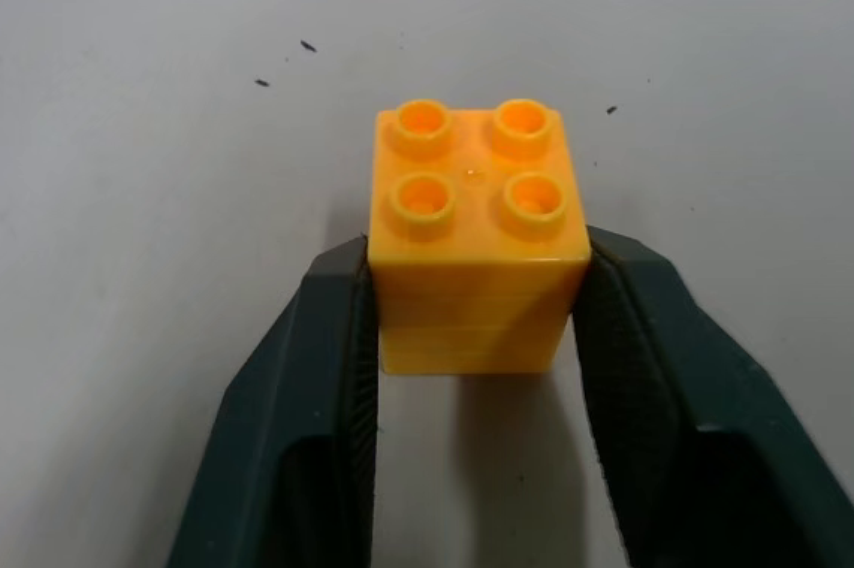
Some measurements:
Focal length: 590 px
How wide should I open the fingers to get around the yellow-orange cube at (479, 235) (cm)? 3.1
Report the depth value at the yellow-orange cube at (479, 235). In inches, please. 3.4
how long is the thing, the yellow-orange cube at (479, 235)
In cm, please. 4.5
